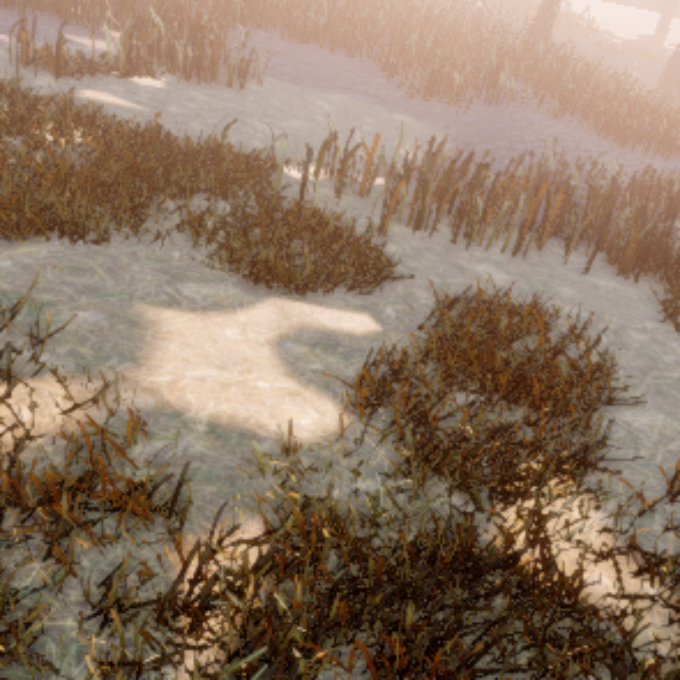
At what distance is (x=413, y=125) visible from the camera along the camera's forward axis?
21635 mm

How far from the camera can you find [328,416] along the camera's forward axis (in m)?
6.62

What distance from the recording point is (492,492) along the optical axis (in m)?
5.87

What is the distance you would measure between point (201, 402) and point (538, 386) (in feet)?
10.7

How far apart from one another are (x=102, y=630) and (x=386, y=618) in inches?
63.5

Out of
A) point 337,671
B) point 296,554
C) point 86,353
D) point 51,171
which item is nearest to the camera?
point 337,671

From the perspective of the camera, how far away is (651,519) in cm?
611

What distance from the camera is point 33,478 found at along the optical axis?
15.4 ft

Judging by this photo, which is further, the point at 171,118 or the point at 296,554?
the point at 171,118

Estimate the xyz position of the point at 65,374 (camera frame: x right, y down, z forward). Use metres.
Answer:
(-2.24, 0.34, 6.44)

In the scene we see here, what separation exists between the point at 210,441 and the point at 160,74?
13311 millimetres

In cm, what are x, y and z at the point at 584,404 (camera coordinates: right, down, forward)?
(253, 68, 734)

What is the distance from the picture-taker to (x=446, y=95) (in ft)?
80.9

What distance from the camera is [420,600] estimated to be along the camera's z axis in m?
4.67

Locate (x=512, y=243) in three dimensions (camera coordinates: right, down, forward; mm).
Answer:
(3126, -1649, 13245)

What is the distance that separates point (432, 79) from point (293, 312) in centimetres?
1721

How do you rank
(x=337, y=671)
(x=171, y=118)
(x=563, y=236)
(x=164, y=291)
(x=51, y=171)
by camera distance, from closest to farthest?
(x=337, y=671) < (x=164, y=291) < (x=51, y=171) < (x=171, y=118) < (x=563, y=236)

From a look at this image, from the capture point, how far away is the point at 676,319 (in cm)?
1087

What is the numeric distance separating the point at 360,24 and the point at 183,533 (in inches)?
1012

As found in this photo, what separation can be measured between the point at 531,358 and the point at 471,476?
2321 mm

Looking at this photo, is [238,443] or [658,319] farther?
[658,319]

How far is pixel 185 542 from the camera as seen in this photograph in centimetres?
491

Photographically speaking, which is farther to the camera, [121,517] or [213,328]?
[213,328]
